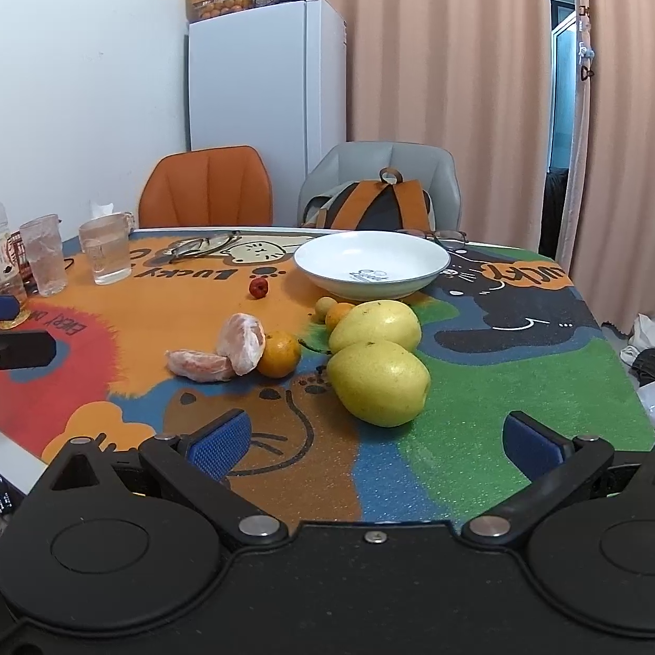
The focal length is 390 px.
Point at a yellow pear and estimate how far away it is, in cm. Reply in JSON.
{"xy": [380, 380], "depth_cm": 26.0}
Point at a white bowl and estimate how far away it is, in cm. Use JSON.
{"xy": [354, 264], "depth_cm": 55.4}
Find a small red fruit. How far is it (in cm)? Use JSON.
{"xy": [257, 288], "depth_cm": 46.7}
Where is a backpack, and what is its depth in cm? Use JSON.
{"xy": [386, 203], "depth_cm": 97.9}
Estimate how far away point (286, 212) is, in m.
1.333
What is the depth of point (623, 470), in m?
0.075
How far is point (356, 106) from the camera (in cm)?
155.5
